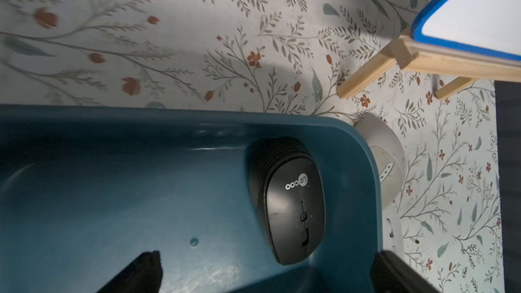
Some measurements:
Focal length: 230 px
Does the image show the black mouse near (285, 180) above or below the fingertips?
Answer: Above
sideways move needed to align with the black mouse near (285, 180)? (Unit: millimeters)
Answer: Right by 16 mm
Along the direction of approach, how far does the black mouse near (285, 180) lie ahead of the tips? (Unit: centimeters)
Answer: 7.2 cm
